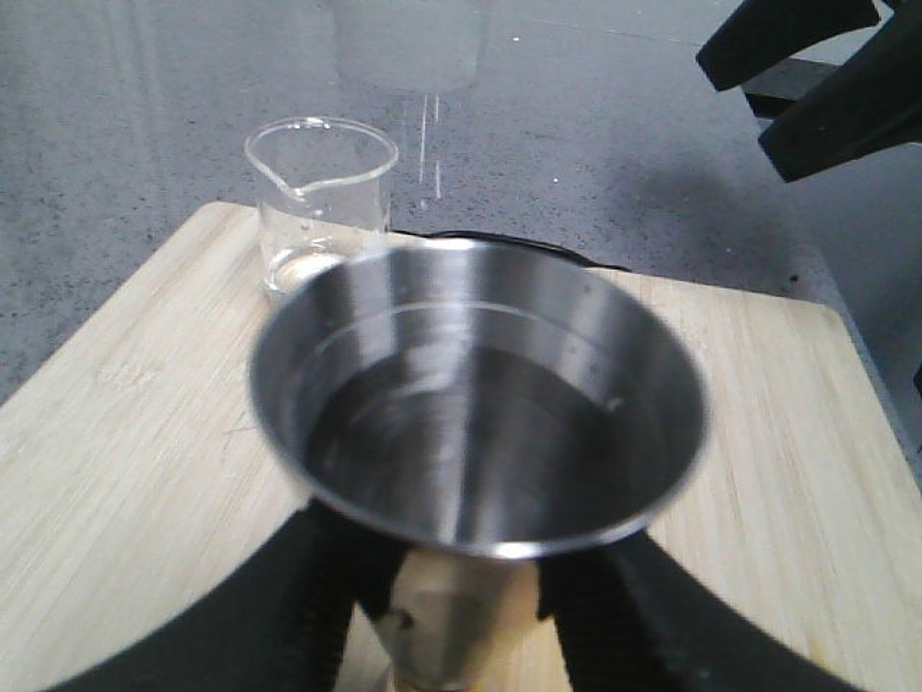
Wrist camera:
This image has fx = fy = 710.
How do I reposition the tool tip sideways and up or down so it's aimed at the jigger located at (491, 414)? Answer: right: 5 millimetres, up: 21 millimetres
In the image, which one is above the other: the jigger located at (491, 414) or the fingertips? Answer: the jigger located at (491, 414)
